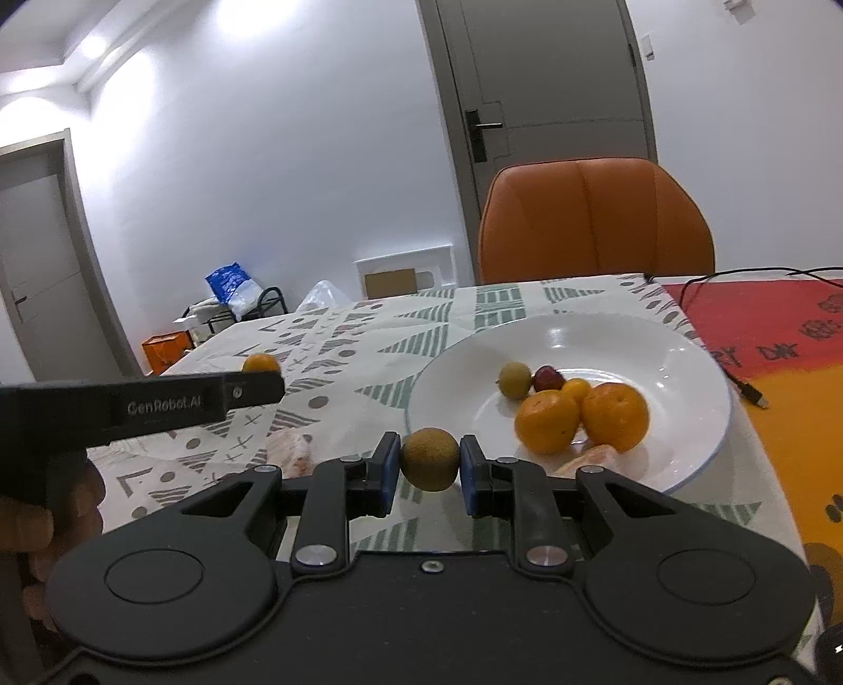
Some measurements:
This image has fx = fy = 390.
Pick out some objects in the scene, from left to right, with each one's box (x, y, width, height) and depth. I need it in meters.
1. orange box: [142, 331, 51, 44]; 2.125 m
2. blue white plastic bag: [206, 262, 57, 59]; 1.814 m
3. white plate: [407, 313, 325, 179]; 0.210 m
4. gray door: [422, 0, 233, 207]; 1.301 m
5. brown leather chair: [478, 159, 237, 124]; 0.697 m
6. black cable: [678, 267, 165, 141]; 0.225 m

